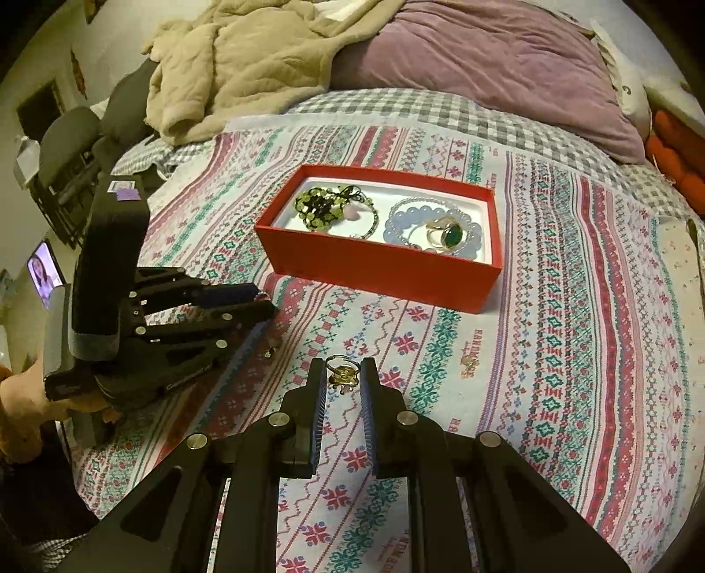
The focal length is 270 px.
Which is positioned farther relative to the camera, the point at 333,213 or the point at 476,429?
the point at 333,213

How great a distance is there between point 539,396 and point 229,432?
0.729 ft

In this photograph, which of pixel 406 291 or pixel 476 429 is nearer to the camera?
pixel 476 429

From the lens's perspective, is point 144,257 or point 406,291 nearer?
point 406,291

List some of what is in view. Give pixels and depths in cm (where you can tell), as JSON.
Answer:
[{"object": "blue bead bracelet", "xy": [409, 221]}, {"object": "beige blanket", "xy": [229, 66]}, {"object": "gold ring", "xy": [339, 373]}, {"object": "green-stone ring", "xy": [447, 234]}, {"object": "red box", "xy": [378, 265], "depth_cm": 18.8}]

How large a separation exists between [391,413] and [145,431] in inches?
8.39

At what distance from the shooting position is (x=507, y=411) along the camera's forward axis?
0.487ft

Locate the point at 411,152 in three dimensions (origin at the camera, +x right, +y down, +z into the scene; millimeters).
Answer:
(82, -184, 300)

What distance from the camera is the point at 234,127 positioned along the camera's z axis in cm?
41.6

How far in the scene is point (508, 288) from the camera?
20.4cm

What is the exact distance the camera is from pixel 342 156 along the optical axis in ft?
1.097

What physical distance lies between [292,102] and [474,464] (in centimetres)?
61.2

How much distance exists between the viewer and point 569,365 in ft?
0.508

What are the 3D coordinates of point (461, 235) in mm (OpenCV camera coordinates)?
(87, -48, 189)

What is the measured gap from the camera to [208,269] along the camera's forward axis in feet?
0.822

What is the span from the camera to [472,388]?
164 mm

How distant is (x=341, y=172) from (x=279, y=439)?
0.231 m

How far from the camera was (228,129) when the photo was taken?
1.377 ft
